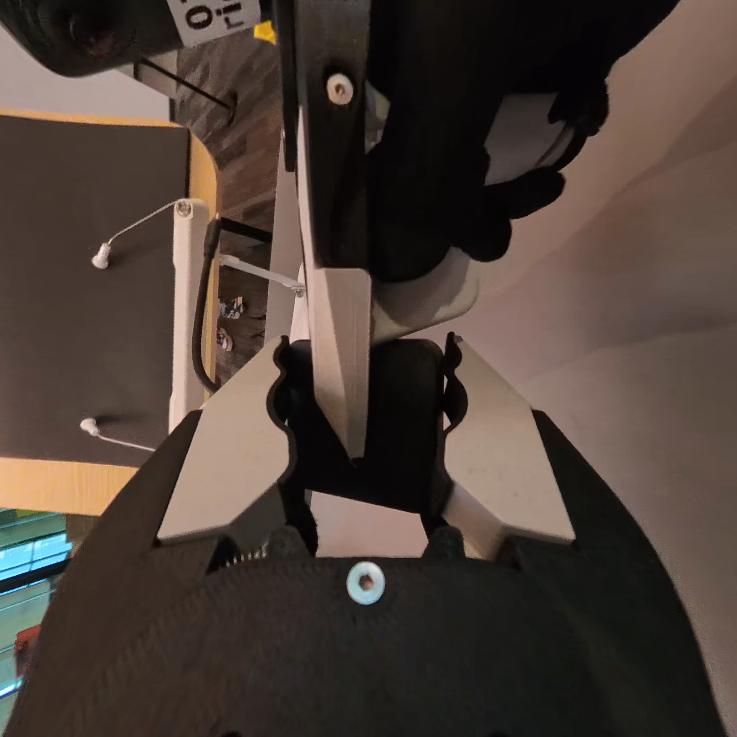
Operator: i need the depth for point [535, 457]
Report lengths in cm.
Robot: About 7.5 centimetres
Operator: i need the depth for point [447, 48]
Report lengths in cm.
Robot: About 6.9 centimetres
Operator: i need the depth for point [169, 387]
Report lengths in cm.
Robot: About 26.4 centimetres
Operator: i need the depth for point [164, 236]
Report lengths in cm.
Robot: About 25.4 centimetres
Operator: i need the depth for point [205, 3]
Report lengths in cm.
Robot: About 10.2 centimetres
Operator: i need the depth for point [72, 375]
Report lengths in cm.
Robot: About 26.8 centimetres
